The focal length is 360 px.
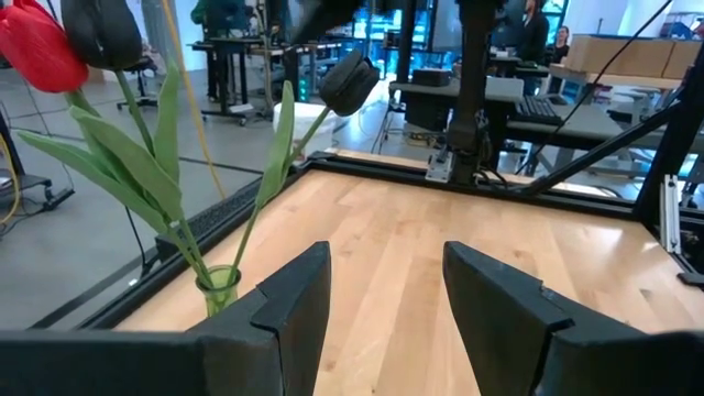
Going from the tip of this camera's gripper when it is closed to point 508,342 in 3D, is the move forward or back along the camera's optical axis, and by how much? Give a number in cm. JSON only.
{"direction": "back", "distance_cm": 4.0}

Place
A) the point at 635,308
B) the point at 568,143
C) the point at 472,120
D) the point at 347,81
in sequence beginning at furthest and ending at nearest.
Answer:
the point at 568,143, the point at 472,120, the point at 635,308, the point at 347,81

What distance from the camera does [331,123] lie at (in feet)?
8.713

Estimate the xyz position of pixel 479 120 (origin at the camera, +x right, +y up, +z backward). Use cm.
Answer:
(25.8, 16.9, -74.1)

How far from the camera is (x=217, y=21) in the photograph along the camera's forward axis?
14.366 ft

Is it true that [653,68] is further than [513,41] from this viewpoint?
No

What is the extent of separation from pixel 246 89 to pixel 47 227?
10.821 ft

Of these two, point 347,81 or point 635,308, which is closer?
point 347,81

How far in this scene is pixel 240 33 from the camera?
4552mm

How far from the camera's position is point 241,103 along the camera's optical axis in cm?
492.0

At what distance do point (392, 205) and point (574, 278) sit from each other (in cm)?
34.9

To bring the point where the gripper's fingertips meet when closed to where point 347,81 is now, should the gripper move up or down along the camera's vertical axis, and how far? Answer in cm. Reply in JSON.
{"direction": "up", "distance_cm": 10.6}

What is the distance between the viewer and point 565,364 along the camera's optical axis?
0.176 feet

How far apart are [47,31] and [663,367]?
0.959 ft

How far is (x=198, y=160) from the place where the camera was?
345.2 centimetres

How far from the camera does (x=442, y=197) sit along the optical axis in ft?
2.612

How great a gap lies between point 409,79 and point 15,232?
8.335 ft

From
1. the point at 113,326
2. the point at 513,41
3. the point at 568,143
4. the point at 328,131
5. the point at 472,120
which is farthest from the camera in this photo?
the point at 513,41

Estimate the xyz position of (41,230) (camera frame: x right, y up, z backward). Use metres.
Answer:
(-1.982, -0.182, -2.227)

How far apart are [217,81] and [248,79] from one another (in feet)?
1.530

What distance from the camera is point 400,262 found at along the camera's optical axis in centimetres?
56.8

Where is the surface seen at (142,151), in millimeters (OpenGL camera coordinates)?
(-137, 32, -228)

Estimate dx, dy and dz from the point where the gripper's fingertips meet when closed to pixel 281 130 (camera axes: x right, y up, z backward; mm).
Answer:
(-70, 76, -178)

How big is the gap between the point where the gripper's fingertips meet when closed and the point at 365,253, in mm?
480

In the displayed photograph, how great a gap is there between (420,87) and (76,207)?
2.565 meters

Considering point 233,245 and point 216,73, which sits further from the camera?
point 216,73

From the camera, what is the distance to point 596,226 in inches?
27.83
